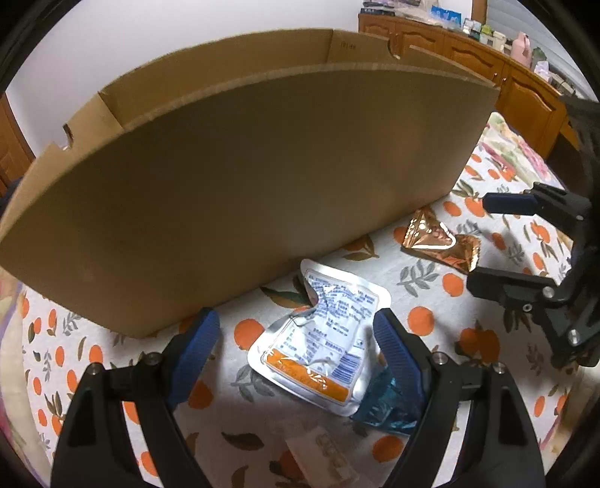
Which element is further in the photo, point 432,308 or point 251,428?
point 432,308

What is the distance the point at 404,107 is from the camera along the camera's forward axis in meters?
0.07

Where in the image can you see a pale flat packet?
(325, 453)

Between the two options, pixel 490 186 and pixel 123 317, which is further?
pixel 490 186

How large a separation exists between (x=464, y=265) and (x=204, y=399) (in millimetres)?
205

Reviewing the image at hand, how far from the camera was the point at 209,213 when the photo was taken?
7.6 cm

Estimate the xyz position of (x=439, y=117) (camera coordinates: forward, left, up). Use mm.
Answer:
(88, -73, 68)

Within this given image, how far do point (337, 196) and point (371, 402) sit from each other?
0.11 m

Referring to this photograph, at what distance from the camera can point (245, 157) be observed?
0.210 feet

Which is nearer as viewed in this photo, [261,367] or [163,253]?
[163,253]

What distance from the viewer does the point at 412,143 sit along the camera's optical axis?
0.318 ft

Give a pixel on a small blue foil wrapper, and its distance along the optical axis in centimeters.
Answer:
[385, 405], 9.6 centimeters

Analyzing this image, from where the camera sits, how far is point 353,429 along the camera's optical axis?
0.10 meters

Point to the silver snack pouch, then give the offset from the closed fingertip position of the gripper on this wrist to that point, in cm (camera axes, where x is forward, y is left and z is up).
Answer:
(322,338), offset (-1.4, -1.3, -1.3)

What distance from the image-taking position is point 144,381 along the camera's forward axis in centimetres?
5.7

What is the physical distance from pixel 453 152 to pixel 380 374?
153 mm

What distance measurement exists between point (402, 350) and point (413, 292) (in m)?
0.07

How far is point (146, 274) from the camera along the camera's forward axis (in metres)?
0.08

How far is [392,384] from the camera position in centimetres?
10.2

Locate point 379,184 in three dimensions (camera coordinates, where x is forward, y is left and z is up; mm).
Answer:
(114, -43, 35)
